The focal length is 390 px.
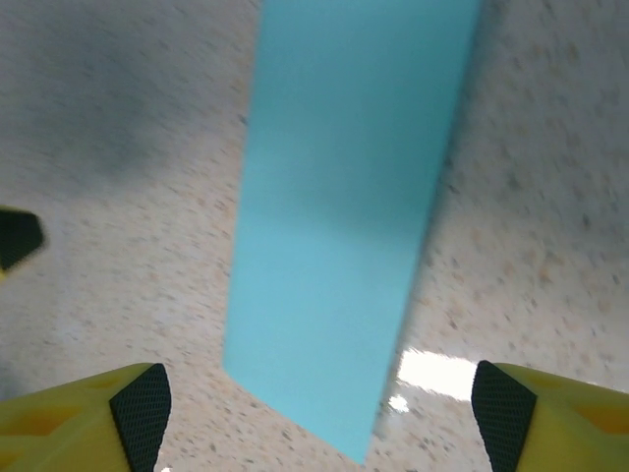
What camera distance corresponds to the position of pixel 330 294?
0.595 feet

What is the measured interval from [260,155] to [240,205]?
0.028 metres

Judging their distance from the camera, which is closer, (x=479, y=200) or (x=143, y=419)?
(x=143, y=419)

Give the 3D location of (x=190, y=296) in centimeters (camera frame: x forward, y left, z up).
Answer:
(22.7, 7.4, -3.3)

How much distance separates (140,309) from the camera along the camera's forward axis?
0.827 feet

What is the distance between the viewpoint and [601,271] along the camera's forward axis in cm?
12.9

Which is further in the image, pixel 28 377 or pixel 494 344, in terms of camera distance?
pixel 28 377

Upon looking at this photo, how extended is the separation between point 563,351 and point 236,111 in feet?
0.583

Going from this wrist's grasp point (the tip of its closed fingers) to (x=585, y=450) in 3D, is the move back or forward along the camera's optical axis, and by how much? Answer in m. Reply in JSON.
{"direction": "back", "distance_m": 0.037}

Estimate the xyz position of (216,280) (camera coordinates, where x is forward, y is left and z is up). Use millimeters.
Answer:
(215, 55, -23)

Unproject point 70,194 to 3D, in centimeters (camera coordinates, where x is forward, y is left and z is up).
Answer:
(27.7, 17.8, 3.3)

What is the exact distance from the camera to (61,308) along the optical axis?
0.300 metres

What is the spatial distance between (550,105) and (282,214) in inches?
4.66

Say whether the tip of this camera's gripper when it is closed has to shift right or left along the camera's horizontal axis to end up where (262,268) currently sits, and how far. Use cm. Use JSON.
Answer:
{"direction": "left", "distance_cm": 2.9}

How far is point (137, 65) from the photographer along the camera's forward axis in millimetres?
229

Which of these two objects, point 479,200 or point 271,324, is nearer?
point 479,200

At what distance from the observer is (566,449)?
0.060m

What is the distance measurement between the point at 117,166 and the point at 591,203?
25.4 centimetres

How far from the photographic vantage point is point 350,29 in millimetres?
163

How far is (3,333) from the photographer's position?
0.354 metres

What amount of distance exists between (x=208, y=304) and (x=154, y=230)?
0.194 feet

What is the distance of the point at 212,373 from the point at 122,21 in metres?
0.218

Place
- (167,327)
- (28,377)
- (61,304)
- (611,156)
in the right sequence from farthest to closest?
1. (28,377)
2. (61,304)
3. (167,327)
4. (611,156)

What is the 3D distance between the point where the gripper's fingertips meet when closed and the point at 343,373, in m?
0.094

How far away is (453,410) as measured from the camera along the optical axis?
159mm

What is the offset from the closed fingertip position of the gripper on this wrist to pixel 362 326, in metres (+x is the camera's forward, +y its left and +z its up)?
(0.082, -0.020, -0.005)

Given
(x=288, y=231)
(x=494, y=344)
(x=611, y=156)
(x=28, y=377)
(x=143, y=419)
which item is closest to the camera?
(x=143, y=419)
